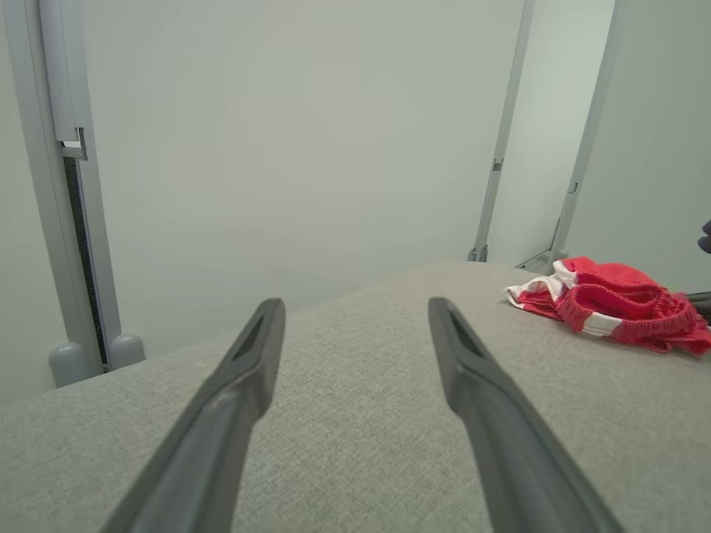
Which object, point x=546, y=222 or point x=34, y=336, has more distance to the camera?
That's point x=546, y=222.
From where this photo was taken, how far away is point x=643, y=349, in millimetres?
That's 315 mm.
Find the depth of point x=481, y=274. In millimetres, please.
Around 507 mm.
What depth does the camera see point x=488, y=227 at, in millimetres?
That's 1161 mm.
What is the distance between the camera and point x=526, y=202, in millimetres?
Roughly 1287 mm from the viewpoint.
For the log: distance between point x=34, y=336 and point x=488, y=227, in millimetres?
Looks like 1113 mm.
